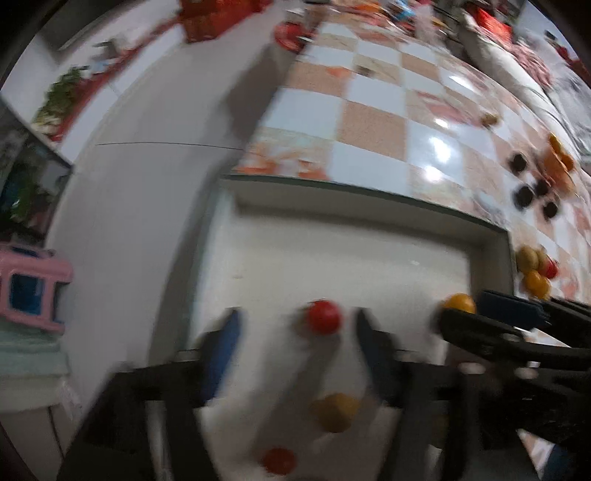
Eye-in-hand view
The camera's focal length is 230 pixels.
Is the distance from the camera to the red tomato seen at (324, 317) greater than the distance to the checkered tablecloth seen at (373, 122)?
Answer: no
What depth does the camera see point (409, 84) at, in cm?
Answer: The depth is 20.3cm.
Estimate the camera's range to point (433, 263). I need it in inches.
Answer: It's roughly 5.8in from the lens.
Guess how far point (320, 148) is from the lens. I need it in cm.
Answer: Estimated at 17.2cm.
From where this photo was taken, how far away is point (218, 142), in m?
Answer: That's 0.860m.
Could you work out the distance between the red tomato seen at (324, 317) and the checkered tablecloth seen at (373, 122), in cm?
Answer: I get 17.8cm.
